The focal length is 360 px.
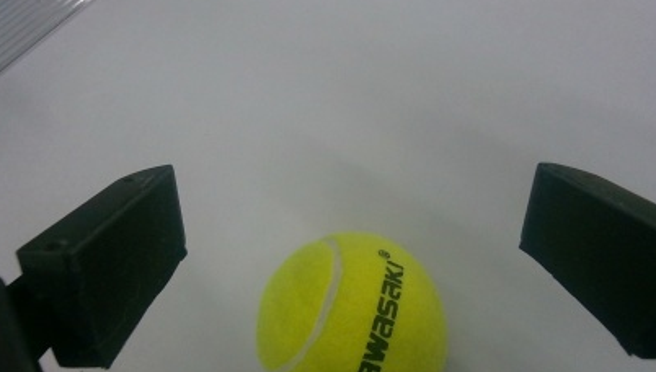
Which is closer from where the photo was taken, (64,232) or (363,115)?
(64,232)

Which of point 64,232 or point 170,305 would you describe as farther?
point 170,305

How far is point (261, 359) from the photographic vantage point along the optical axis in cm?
11.5

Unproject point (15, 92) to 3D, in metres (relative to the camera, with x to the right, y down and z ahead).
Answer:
(-0.236, -0.071, 0.265)

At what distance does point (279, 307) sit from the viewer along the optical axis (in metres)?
0.110

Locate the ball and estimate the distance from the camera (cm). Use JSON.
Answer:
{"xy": [353, 309], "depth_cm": 10.1}

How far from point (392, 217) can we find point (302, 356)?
9.1cm

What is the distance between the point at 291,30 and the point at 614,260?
23.1 centimetres

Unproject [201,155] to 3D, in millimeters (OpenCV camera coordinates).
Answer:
(-76, -18, 212)

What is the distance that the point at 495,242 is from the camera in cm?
16.3

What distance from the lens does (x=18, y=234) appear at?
0.685 feet

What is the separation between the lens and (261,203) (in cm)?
19.2

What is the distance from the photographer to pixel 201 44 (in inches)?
10.01

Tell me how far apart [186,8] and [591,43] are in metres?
0.276

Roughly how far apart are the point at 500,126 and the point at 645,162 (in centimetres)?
6.5

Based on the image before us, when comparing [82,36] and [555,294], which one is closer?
[555,294]

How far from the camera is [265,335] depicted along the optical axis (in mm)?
112

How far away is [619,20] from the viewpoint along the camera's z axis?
0.201 meters
